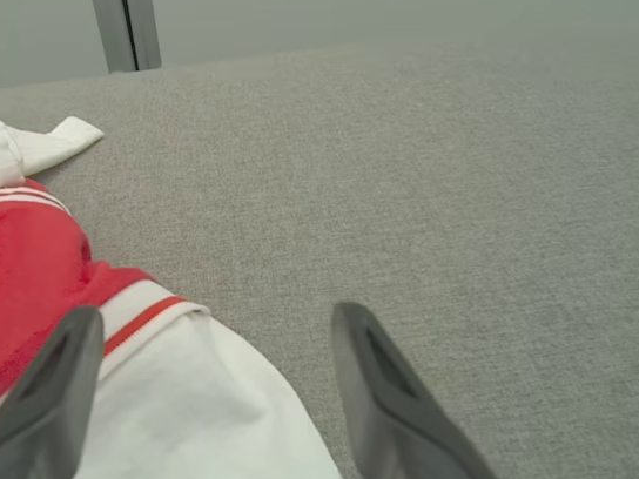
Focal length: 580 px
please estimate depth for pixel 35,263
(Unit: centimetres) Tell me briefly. Roughly 17.9 cm from the viewpoint.
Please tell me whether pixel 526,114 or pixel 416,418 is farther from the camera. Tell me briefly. It's pixel 526,114.
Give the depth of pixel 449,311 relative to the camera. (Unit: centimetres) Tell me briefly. 22.7 cm, roughly.
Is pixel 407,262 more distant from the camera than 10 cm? Yep
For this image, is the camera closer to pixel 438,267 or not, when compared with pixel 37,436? Nope
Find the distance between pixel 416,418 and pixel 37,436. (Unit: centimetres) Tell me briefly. ~5.2 cm
